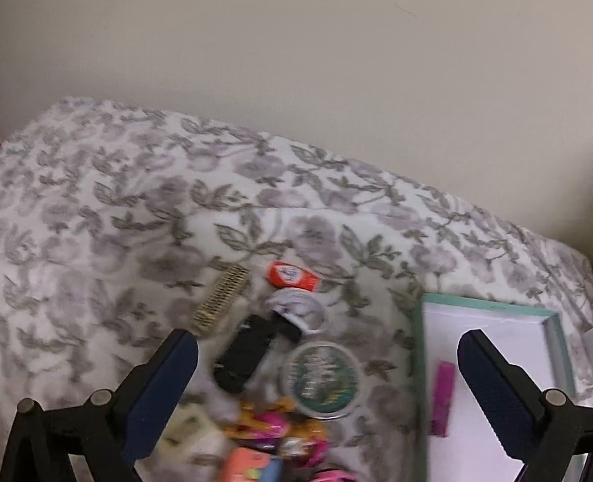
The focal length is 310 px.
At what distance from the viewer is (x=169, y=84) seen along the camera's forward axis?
0.492 m

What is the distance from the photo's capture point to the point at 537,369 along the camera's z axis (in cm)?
27.4

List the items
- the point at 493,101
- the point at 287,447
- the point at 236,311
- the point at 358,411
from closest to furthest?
the point at 287,447, the point at 358,411, the point at 236,311, the point at 493,101

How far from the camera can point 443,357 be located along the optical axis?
0.922 feet

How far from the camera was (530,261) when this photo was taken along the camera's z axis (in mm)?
394

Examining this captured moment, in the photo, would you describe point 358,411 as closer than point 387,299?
Yes

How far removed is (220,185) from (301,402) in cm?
29.1

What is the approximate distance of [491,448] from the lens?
0.214m

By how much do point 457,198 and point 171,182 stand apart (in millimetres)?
441

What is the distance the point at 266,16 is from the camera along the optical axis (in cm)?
37.3

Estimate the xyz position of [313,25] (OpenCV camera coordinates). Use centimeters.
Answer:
(1.6, -31.0, 36.8)

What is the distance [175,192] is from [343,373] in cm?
30.2

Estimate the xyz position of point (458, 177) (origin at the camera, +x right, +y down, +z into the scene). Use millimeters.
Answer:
(267, -107, 455)

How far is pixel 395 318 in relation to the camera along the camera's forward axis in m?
0.310

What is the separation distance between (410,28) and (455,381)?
0.444 meters

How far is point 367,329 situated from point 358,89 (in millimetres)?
338

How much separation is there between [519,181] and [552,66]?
211 millimetres

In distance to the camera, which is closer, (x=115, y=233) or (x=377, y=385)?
(x=377, y=385)

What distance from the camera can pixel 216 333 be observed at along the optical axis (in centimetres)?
27.7

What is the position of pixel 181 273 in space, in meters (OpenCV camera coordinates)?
(-0.123, 0.034, 0.312)

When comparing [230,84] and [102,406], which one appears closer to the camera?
[102,406]

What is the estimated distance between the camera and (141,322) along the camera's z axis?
0.886 feet

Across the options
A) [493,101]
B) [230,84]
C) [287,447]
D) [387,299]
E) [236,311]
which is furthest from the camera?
[230,84]
